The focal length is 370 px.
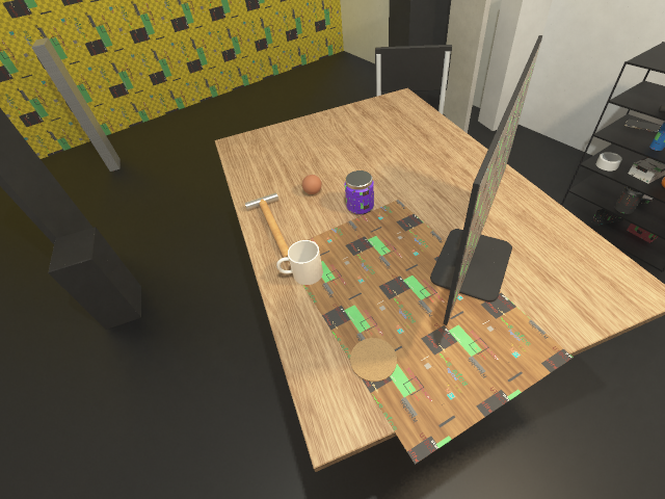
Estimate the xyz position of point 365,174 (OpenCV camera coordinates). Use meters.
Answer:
(0.100, -0.230, 1.142)

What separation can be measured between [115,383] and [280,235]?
4.253 feet

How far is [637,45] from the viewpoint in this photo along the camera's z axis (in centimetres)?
212.9

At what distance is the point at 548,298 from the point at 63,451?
1948 mm

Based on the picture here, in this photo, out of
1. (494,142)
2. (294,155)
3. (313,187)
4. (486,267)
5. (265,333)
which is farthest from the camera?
(265,333)

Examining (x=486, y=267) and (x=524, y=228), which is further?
(x=524, y=228)

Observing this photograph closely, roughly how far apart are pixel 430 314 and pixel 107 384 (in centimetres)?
165.3

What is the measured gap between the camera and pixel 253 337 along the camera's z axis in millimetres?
1886

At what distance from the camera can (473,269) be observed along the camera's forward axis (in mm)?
979

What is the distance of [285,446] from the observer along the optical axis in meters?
1.521

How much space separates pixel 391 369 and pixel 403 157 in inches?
32.72

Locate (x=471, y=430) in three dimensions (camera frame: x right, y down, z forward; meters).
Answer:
(0.553, 0.723, 1.493)

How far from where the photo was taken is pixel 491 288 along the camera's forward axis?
3.062 feet

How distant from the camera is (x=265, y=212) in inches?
47.25

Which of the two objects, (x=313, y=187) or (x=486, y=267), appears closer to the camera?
(x=486, y=267)

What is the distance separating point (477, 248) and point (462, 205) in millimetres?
198

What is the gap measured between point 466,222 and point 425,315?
40.7 centimetres

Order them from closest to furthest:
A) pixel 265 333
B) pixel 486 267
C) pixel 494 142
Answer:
pixel 494 142 → pixel 486 267 → pixel 265 333

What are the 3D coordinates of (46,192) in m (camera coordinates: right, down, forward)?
(-1.424, -0.282, 1.862)

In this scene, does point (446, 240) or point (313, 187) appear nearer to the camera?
point (446, 240)

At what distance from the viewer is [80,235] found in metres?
1.807

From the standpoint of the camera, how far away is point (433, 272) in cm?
98.5

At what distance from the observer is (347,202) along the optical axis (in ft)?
3.855
